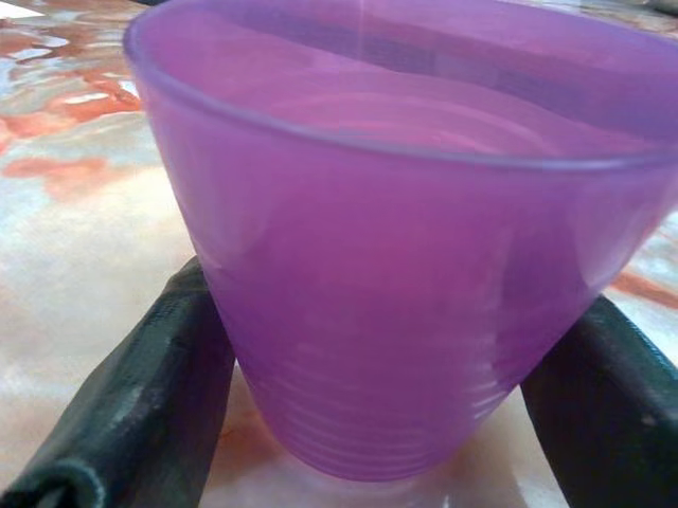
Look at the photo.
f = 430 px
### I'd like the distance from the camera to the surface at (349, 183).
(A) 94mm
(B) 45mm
B

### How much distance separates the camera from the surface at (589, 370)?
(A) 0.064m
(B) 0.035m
A

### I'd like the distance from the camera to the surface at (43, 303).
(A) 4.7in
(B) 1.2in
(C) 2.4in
A

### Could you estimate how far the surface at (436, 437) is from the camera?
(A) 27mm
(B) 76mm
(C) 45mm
B

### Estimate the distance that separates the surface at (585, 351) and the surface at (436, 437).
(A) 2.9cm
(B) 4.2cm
A

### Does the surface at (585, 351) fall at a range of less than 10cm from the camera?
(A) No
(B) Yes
B

